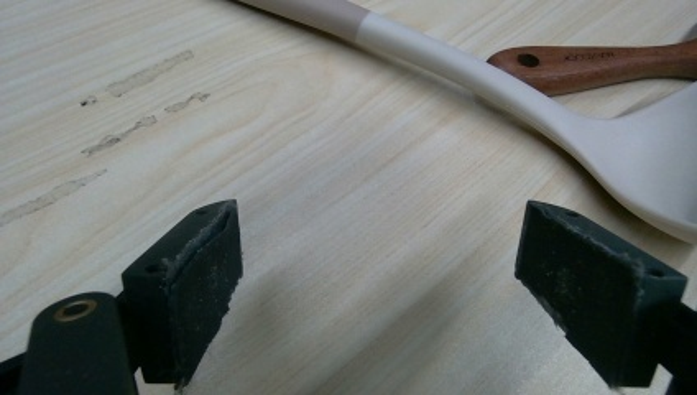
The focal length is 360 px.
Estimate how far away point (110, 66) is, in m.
0.155
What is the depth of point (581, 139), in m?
0.143
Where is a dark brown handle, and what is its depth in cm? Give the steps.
Position in the image: (563, 69)
Endpoints: (592, 49), (594, 87)
Size in the image = sqrt((594 - 592)**2 + (87 - 49)**2) = 38 px
Real size ~ 1.7 cm
Distance from the camera = focal length * real size / size in the image = 360 * 1.7 / 38 = 16.1 cm
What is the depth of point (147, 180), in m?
0.132
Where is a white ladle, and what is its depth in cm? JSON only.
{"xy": [635, 148], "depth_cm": 14.7}
